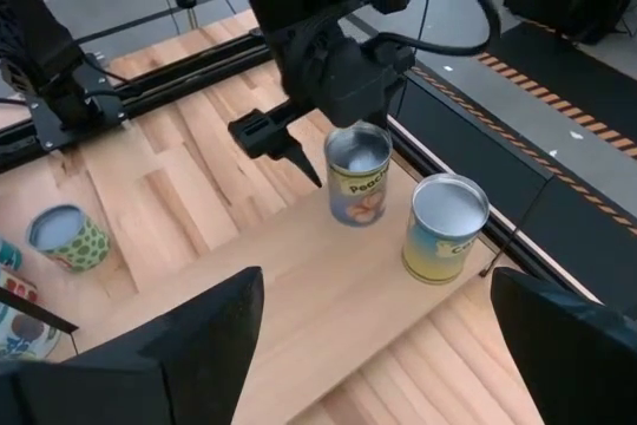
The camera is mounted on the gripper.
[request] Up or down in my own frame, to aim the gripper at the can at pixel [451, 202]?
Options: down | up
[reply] down
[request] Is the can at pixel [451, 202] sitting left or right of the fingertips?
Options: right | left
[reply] right
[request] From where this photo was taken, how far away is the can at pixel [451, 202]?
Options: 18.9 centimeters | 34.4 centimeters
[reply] 34.4 centimeters
